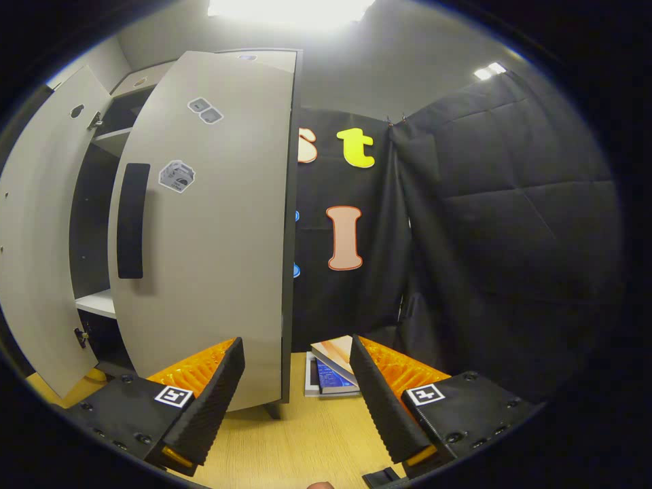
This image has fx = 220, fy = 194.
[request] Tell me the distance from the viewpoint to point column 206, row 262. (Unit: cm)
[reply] Around 24.4 centimeters
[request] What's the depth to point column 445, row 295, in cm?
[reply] Around 74.3 centimeters
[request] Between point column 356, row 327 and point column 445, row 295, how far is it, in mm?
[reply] Around 439 millimeters
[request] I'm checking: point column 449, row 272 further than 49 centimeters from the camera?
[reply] Yes
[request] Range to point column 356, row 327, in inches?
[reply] Around 36.9 inches
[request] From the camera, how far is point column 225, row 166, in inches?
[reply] Around 9.9 inches
